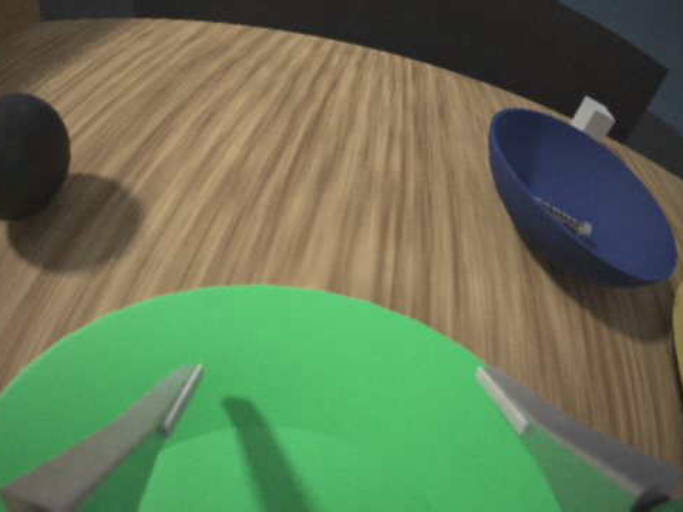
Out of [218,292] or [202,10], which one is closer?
[218,292]

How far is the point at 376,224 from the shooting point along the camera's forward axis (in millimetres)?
199

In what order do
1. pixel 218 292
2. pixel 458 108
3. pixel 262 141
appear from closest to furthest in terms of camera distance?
pixel 218 292 → pixel 262 141 → pixel 458 108

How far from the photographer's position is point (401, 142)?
25.4cm

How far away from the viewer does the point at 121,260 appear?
0.155m

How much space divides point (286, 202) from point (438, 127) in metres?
0.154

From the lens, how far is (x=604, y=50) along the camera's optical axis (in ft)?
1.708

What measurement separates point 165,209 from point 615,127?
0.849 meters

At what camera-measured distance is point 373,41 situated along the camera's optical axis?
0.615m

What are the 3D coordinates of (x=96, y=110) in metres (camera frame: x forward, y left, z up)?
(0.223, 0.178, 0.107)

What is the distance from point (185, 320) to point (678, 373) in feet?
0.955

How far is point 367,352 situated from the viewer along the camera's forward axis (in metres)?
0.136

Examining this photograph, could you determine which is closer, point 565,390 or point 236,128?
point 565,390

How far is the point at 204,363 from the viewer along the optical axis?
0.124 metres

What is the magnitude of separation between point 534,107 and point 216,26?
36.4cm

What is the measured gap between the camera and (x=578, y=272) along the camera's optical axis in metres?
0.173

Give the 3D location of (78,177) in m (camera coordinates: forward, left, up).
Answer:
(0.181, 0.152, 0.046)

